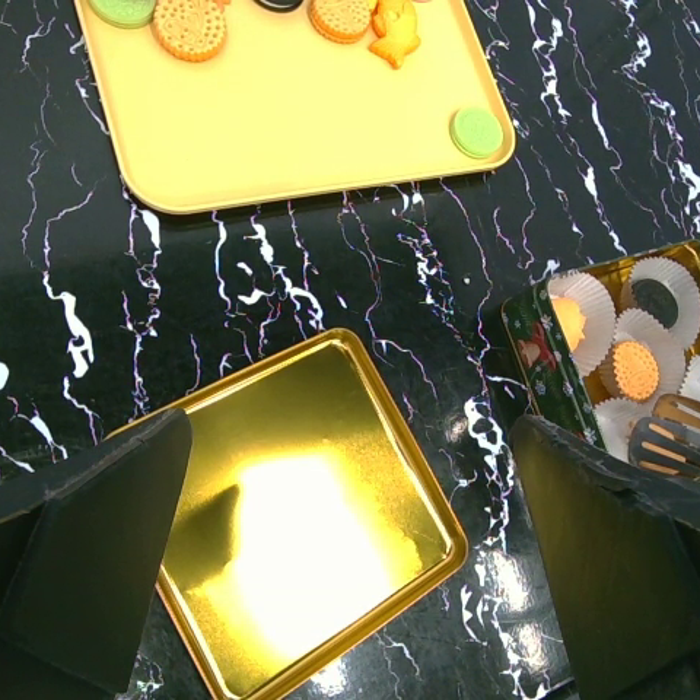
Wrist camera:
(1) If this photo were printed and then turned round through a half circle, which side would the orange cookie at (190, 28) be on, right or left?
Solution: right
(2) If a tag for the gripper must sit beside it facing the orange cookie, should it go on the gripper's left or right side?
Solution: left
